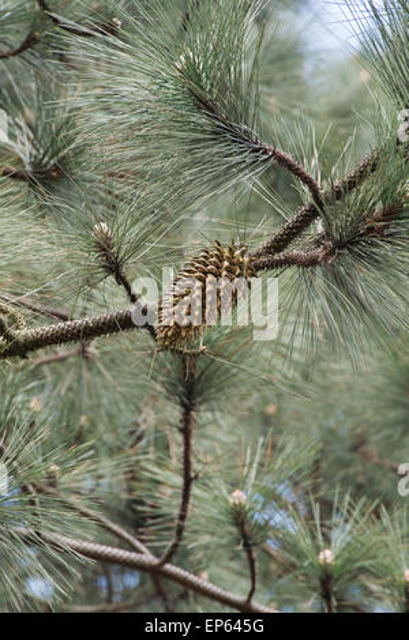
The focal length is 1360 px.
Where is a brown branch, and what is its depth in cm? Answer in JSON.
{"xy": [145, 567], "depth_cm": 192.7}
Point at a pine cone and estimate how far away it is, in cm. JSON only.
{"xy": [202, 293], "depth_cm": 143.9}
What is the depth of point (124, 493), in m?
2.538
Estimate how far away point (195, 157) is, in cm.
148.9
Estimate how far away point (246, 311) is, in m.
1.678
